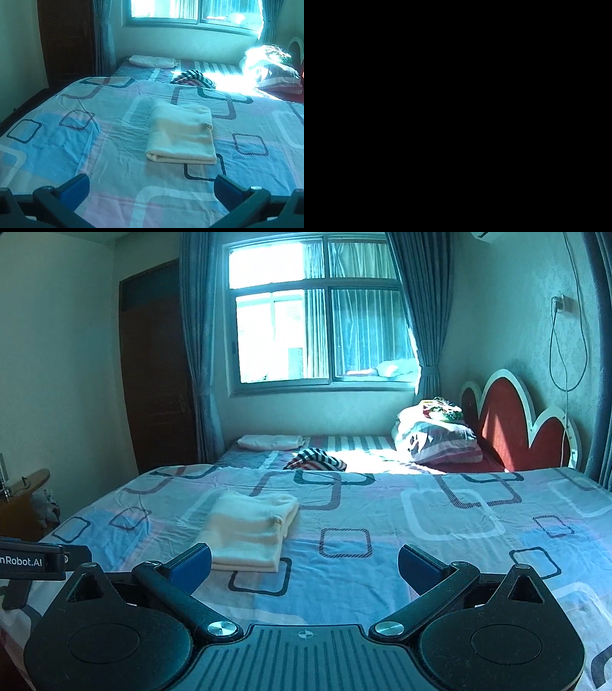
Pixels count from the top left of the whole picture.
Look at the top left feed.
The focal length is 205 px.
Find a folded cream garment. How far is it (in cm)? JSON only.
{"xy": [181, 134], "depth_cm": 57.5}
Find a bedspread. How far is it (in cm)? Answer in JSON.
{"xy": [48, 139], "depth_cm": 56.0}
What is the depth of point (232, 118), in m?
0.714
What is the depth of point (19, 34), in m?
2.051
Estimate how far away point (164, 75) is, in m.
1.851
